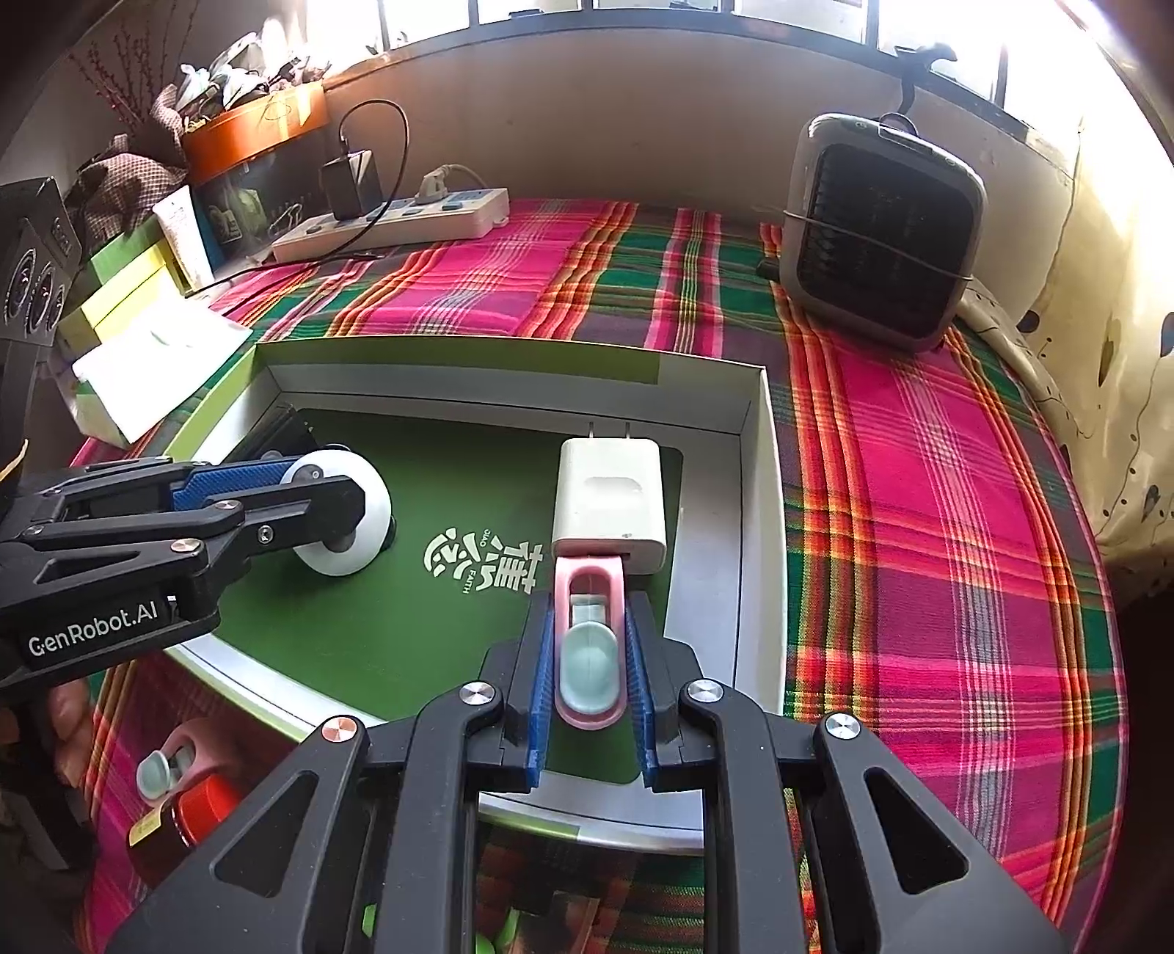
**In the camera's view, which way would the grey fan heater need to slide to line up with the white plug charger: left or right?
[A] right
[B] left**
B

**Moving the pale green insert only sideways to close the gap with the grey fan heater, does it go right or left?
[A] right
[B] left**
A

**In a re-render with exponential distance fog, which would show stronger contrast, the grey fan heater or the pale green insert?
[A] the grey fan heater
[B] the pale green insert**
B

**Does the grey fan heater fail to be farther from the camera than the pale green insert?
[A] no
[B] yes**
A

**If the items were listed from top to bottom as they appear in the image, would the grey fan heater come after the pale green insert?
[A] yes
[B] no**
B

